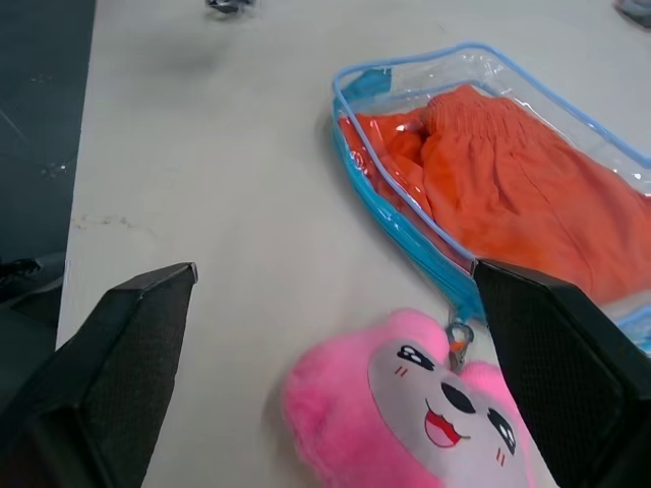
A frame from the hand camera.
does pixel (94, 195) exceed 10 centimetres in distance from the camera yes
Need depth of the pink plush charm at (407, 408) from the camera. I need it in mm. approximately 134 millimetres
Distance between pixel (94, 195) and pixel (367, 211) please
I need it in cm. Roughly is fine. approximately 18 centimetres
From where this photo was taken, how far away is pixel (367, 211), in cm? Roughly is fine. approximately 26 centimetres
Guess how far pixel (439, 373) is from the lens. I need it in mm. approximately 152 millimetres
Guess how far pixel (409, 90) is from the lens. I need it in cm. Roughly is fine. approximately 35 centimetres
